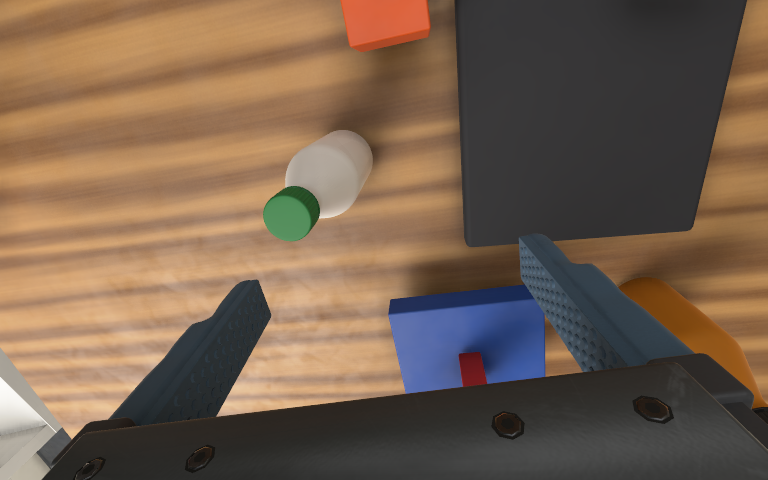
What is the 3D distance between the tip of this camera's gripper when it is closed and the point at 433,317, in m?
0.235

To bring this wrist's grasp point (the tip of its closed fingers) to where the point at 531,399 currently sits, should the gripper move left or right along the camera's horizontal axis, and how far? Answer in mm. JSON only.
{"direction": "right", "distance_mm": 22}

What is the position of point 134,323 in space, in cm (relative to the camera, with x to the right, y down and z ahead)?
(-35.1, 11.8, 49.5)

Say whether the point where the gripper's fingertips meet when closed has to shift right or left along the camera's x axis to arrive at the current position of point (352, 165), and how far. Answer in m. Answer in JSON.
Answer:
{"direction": "left", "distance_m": 0.026}

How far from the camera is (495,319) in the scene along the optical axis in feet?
1.201

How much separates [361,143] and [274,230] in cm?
15.8

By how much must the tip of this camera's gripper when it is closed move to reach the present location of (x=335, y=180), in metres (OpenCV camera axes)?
(-0.036, -0.059, 0.101)

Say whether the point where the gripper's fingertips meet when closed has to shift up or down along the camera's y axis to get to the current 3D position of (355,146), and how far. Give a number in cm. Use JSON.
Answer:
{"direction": "up", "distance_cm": 10.0}

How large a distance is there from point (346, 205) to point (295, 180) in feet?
0.166

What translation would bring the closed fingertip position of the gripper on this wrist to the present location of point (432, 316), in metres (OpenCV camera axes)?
(0.050, 0.064, 0.220)

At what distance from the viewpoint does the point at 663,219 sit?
1.124 feet

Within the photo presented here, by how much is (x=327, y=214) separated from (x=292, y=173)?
3.8 centimetres

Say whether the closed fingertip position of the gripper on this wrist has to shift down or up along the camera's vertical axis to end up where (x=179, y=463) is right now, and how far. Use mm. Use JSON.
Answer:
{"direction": "down", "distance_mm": 21}

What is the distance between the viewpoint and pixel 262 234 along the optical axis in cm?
41.8

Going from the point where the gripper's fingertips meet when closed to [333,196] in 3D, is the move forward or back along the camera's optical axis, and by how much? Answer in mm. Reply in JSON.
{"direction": "forward", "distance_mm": 98}

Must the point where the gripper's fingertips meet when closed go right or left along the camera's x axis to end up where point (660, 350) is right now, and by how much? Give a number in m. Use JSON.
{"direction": "right", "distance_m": 0.058}

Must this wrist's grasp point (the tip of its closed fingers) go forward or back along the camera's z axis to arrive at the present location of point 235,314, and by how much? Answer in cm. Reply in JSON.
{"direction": "back", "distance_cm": 2.0}

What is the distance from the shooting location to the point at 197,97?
0.360 m

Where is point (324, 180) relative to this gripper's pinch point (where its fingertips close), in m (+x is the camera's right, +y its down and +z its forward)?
(-0.043, -0.058, 0.092)

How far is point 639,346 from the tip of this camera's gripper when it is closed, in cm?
9.2
